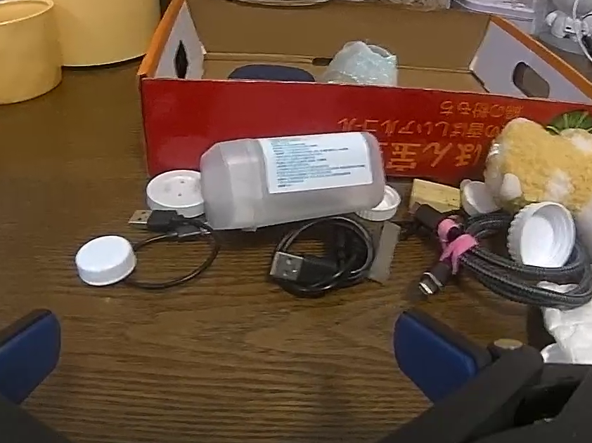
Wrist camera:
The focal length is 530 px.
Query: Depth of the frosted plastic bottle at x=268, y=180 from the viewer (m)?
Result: 0.242m
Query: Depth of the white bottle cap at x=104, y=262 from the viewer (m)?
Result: 0.254m
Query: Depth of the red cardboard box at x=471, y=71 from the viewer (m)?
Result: 0.514m
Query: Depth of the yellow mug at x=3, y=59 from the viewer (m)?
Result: 0.415m
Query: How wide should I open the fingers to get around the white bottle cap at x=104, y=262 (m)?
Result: 0.030m
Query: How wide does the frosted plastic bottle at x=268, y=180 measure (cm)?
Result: 4.1cm
